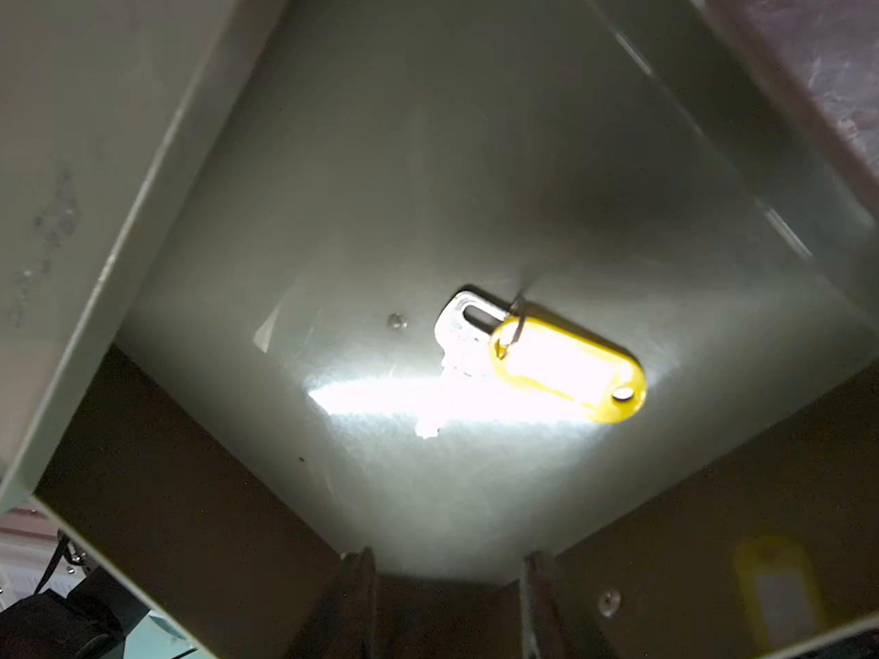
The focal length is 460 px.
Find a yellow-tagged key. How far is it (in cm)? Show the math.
Location: (543, 357)
Edges: (491, 334), (643, 402)
Size in pixels = sqrt((643 - 491)^2 + (402 - 334)^2) = 167 px
Physical size: about 5.0 cm
Distance = focal length * physical size / size in pixels = 460 * 5.0 / 167 = 13.8 cm
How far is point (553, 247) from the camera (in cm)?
13.2
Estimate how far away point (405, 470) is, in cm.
17.1
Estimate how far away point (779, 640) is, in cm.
9.6
